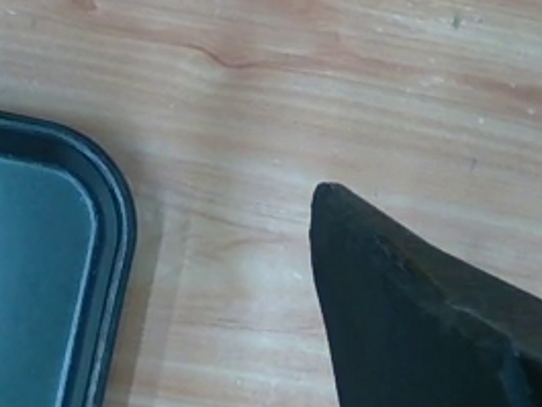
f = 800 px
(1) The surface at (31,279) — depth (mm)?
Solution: 293 mm
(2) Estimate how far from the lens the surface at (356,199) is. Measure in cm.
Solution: 13.9 cm
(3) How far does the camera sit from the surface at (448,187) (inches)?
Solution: 12.3 in
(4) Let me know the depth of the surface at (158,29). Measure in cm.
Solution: 29.6 cm
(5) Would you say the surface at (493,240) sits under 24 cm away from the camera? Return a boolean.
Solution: false
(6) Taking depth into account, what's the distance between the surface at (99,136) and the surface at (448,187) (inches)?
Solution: 5.2 in
